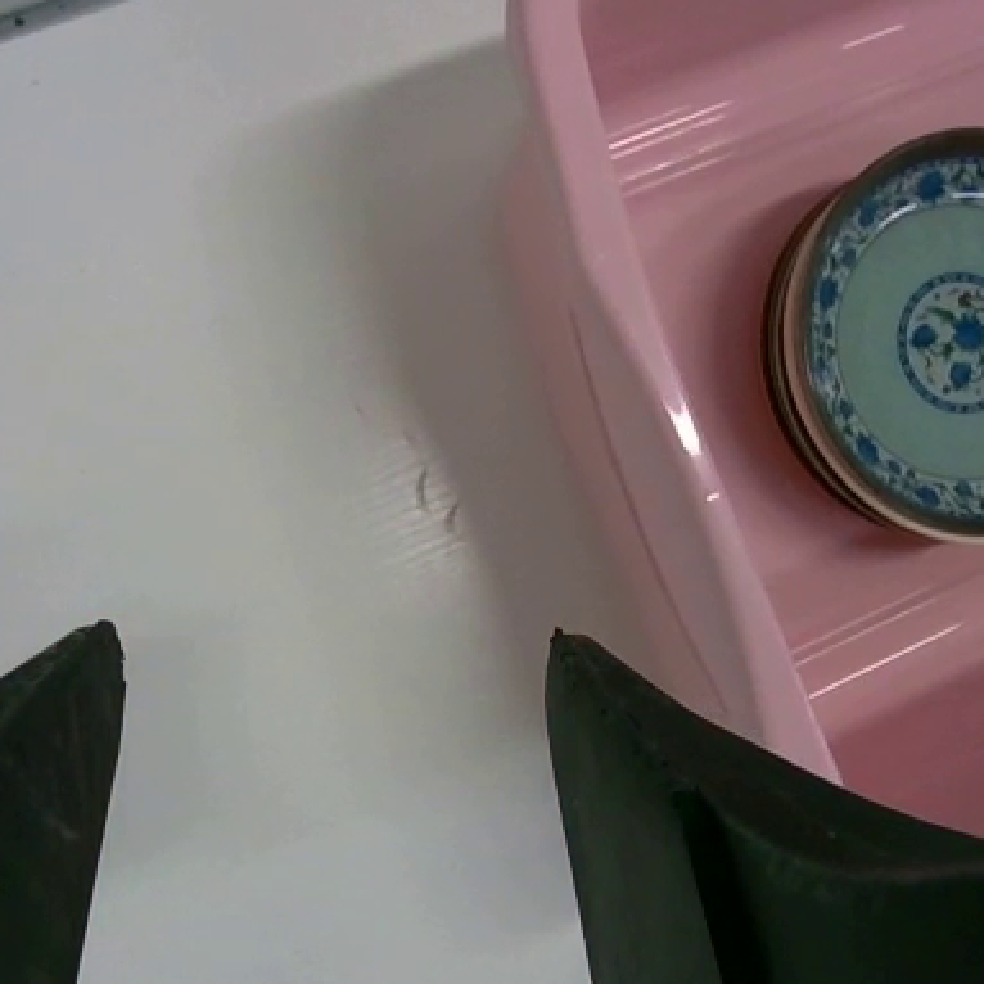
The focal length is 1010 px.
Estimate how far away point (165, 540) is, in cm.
37.9
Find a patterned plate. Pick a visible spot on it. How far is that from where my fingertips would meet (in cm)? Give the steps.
Where the fingertips would meet: at (339, 656), depth ≈ 14.9 cm
Patterned plate: at (972, 322), depth ≈ 37.5 cm
Ahead = object depth − fingertip depth = 37.5 − 14.9 = 22.6 cm
Right of the fingertips ≈ 22.7 cm
Down from the fingertips ≈ -9.7 cm
Total distance = √(ahead² + right² + down²) = √(22.6² + 22.7² + (-9.7)²) = 33.5 cm
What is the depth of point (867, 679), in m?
0.41
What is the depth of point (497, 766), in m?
0.39
